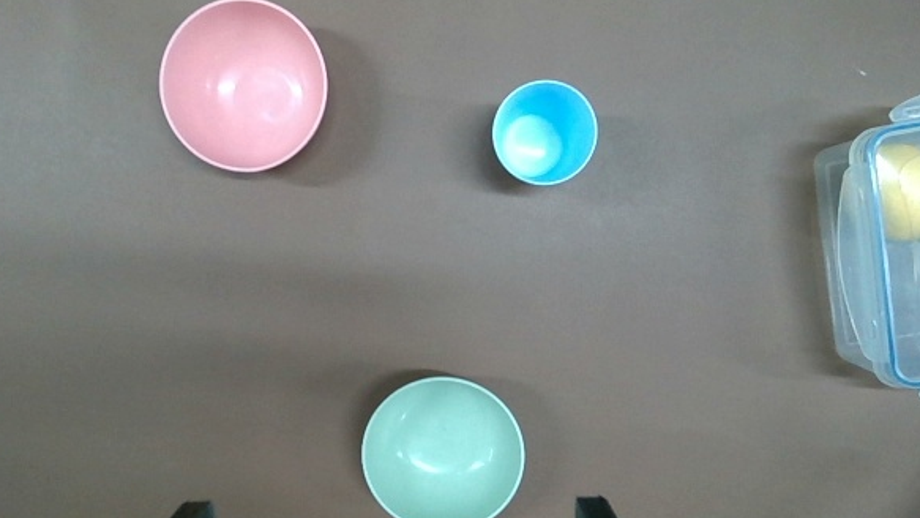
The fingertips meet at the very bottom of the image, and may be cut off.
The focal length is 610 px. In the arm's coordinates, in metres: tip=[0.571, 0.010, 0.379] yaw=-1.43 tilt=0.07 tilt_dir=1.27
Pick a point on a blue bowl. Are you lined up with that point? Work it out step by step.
Blue bowl: pixel (545, 122)
Spot straight below the gripper: (447, 311)
Gap right in the image ≈ 0.086 m
Gap up in the image ≈ 0.164 m
Image right, in the arm's axes = (cos(yaw), sin(yaw)) = (cos(-1.43), sin(-1.43)) = (0.140, -0.990)
Image up, in the arm's axes = (-sin(yaw), cos(yaw)) = (0.990, 0.140)
Move = gap right × image right + gap up × image up = 0.086 × (0.140, -0.990) + 0.164 × (0.990, 0.140) = (0.174, -0.062) m
Target = tip + move = (0.571, 0.010) + (0.174, -0.062) = (0.745, -0.052) m
Length of the move = √(0.174² + (-0.062)²) = 0.185 m
Lined up (within 0.02 m)? 0.185 ≥ 0.02, so no
